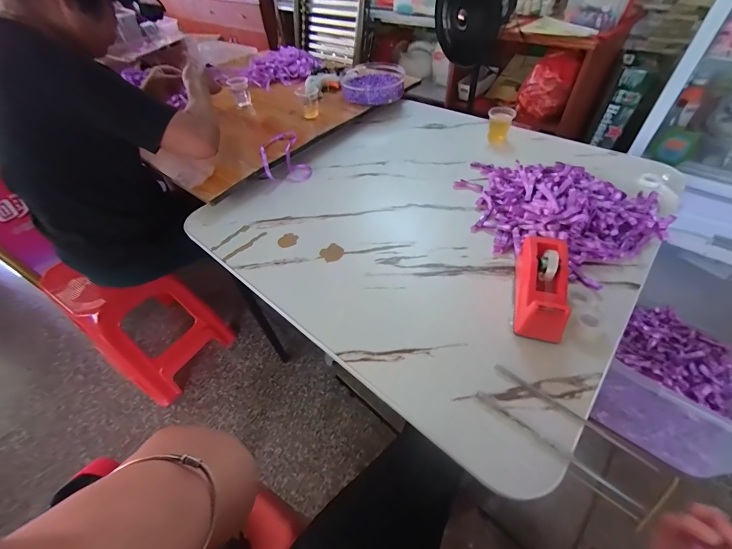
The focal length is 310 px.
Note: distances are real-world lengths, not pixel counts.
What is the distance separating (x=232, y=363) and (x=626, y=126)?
2121 millimetres

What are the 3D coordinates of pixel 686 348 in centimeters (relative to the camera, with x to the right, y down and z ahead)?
(81.6, 18.9, 80.2)

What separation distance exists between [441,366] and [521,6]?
187.6 cm

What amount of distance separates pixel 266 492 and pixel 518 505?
719 mm

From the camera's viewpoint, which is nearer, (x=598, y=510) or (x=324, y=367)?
(x=598, y=510)

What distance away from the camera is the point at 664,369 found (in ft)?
2.439

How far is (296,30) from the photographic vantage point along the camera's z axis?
7.502 feet

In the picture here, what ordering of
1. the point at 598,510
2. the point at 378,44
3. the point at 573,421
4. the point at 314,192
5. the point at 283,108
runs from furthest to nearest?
the point at 378,44 → the point at 283,108 → the point at 598,510 → the point at 314,192 → the point at 573,421

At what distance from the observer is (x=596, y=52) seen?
1.236 m

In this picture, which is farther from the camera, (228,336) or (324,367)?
(228,336)

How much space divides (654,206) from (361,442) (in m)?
1.003

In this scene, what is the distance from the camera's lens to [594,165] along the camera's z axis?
0.732m

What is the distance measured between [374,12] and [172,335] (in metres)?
2.225

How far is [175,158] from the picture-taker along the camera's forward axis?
0.729m

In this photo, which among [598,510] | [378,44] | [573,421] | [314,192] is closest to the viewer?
[573,421]

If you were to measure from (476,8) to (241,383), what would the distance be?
1.657m

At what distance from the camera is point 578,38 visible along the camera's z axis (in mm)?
1287

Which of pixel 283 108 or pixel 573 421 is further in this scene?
pixel 283 108

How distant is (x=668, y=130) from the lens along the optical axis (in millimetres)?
1266

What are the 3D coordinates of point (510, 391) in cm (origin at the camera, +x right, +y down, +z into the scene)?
(18.6, 15.0, 40.5)

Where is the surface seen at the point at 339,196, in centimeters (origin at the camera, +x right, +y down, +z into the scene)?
(-6.3, -18.7, 75.4)

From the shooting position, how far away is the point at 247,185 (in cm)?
73.3

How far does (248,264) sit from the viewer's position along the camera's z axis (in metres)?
0.598
